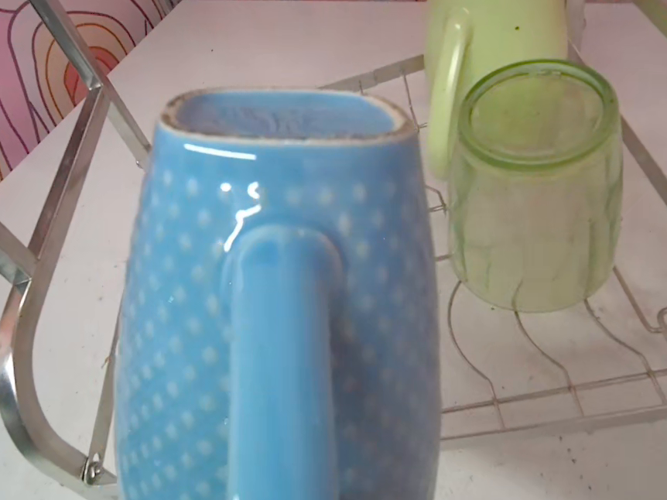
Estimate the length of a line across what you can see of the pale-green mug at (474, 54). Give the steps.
Physical span ~ 7.4 cm
Edge pixels: (425, 55), (566, 54)
Span in pixels = sqrt((566 - 425)**2 + (55 - 54)**2) = 141 px
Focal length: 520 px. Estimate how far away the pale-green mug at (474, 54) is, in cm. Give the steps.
Depth = focal length * physical span / span in pixels = 520 * 7.4 / 141 = 27.3 cm
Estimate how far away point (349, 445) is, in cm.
8.9
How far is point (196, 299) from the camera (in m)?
0.087
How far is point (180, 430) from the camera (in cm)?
9.3
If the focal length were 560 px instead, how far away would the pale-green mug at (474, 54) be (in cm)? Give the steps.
Depth = focal length * physical span / span in pixels = 560 * 7.4 / 141 = 29.4 cm
